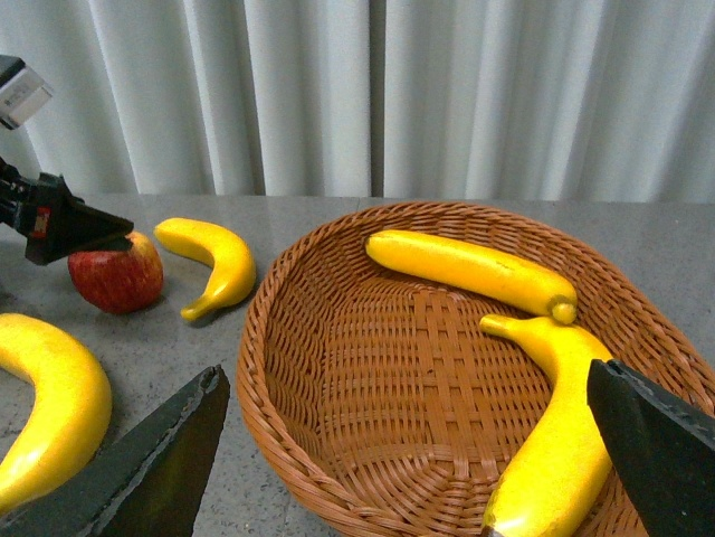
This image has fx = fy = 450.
The larger banana seen at (493, 273) stays put; if you carried the red apple there, would you move it right or left across the image?
A) right B) left
-> A) right
Toward which side of the frame must the small banana seen at (207, 243) be moved to get to the wicker basket seen at (391, 413)? Pick left or right.
A) left B) right
-> B) right
In which vertical direction within the image would the gripper move toward the wicker basket seen at (391, 413)?
A) up B) down
-> B) down
Tell me: is the wicker basket seen at (391, 413) closer to or farther from the camera than the small banana seen at (207, 243)?
A) closer B) farther
-> A) closer
